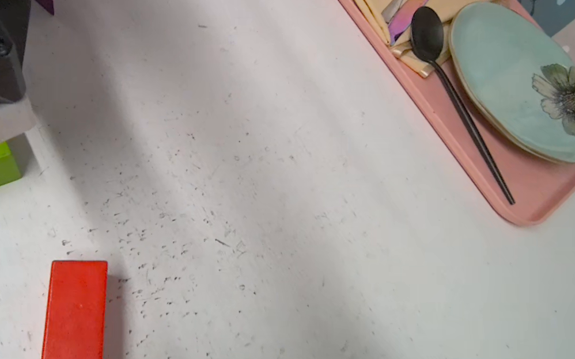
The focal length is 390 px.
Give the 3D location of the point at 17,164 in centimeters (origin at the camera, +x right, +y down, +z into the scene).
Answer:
(-17.6, -0.9, 22.7)

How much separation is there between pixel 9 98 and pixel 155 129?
0.534ft

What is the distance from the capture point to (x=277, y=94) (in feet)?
1.144

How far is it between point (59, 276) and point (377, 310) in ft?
0.726

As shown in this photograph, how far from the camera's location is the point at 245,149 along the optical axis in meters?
0.309

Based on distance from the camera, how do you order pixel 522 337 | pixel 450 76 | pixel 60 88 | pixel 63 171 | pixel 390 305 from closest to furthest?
pixel 63 171 < pixel 60 88 < pixel 390 305 < pixel 522 337 < pixel 450 76

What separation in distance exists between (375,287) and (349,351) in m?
0.052

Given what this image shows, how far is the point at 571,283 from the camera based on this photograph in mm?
404

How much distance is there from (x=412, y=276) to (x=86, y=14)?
12.91 inches

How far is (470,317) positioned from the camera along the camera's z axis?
0.336 meters

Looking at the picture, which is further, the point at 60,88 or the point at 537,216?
the point at 537,216

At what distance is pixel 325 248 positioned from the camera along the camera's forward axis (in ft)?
0.994

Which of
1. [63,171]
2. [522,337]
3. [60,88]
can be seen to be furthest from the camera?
[522,337]

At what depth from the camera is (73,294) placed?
0.187m

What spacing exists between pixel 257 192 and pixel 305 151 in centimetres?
6.1

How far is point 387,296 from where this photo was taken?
309 mm

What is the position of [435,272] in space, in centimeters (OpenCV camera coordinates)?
(11.7, 7.2, 33.9)

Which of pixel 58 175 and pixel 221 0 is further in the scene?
pixel 221 0

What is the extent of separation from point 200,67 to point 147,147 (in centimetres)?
8.9

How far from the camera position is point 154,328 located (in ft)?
0.738

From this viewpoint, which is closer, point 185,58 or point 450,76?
point 185,58

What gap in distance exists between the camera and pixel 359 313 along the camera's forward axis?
293 mm

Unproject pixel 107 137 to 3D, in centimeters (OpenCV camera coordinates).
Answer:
(-13.0, -2.8, 26.3)
